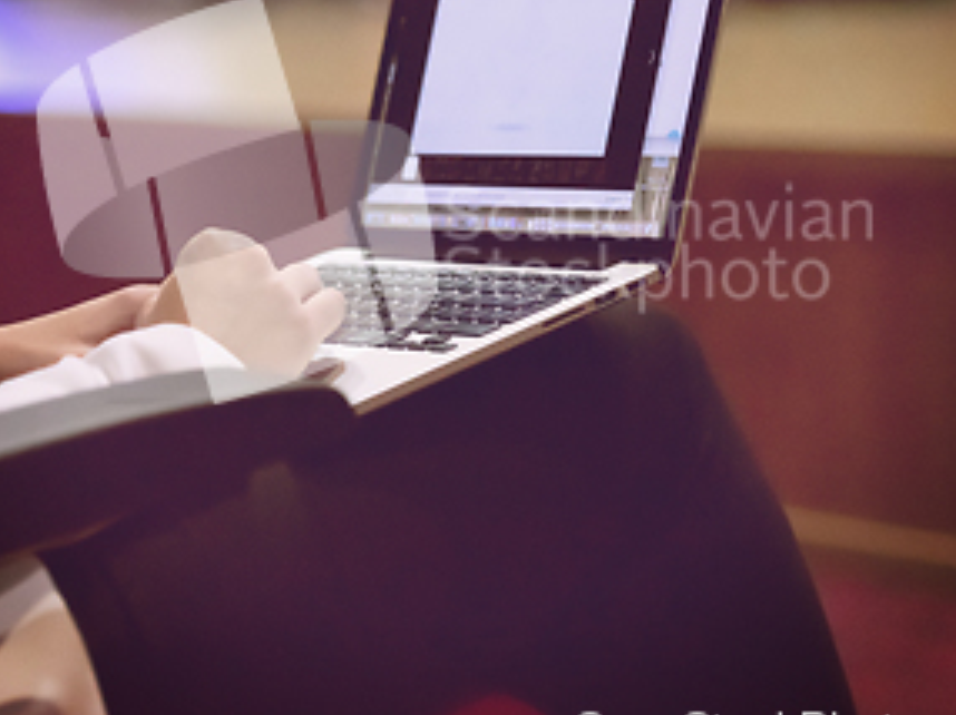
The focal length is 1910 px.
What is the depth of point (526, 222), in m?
1.032
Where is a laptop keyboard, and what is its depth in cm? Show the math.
Position in the image: (439, 302)
Edges: (349, 309), (600, 278)
Apparent size = sqrt((600 - 349)^2 + (309 - 278)^2) = 253 px
Actual size ≈ 12.4 cm
Depth = focal length * actual size / apparent size = 1910 * 12.4 / 253 = 93.6 cm
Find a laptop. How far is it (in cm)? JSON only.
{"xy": [529, 115], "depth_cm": 104.2}
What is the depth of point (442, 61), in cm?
107.4
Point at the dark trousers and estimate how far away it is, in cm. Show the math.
Position in the image: (472, 566)
Edges: (98, 639), (780, 512)
Apparent size = sqrt((780 - 98)^2 + (639 - 512)^2) = 694 px
Actual size ≈ 36.4 cm
Depth = focal length * actual size / apparent size = 1910 * 36.4 / 694 = 100.2 cm
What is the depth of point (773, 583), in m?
1.002
